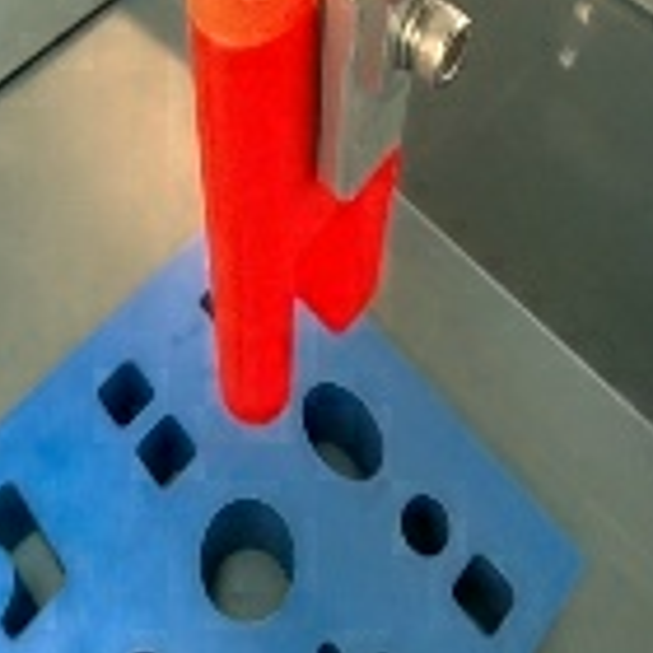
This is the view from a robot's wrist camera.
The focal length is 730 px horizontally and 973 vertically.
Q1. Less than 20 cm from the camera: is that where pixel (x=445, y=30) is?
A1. Yes

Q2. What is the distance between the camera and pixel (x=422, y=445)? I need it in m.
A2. Around 0.36 m.

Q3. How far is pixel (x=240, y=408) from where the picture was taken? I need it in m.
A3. About 0.19 m.

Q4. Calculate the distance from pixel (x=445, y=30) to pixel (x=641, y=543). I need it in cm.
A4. approx 34 cm

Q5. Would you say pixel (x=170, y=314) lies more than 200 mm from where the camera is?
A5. Yes

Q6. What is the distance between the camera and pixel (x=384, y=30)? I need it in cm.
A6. I'd say 11 cm.

